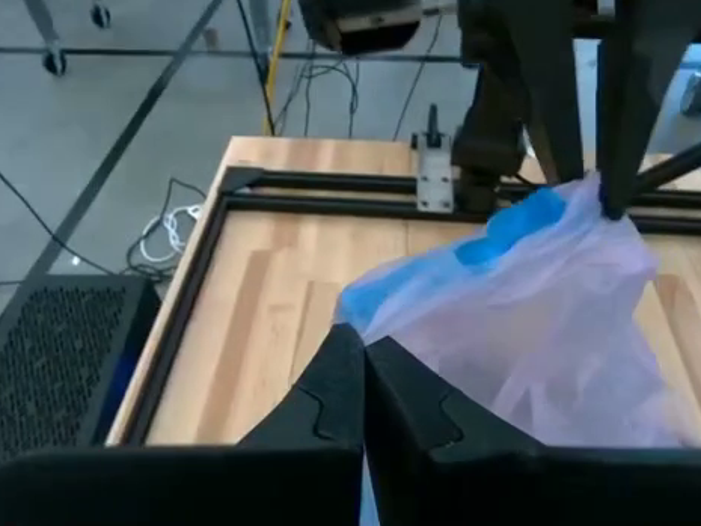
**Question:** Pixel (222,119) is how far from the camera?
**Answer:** about 227.9 centimeters

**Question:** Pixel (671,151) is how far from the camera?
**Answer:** about 199.3 centimeters

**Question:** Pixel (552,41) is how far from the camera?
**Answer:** about 15.3 centimeters

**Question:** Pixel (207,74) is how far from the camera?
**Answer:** about 257.5 centimeters

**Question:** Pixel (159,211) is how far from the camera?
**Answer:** about 186.4 centimeters

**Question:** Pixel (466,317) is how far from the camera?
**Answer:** about 14.0 centimeters

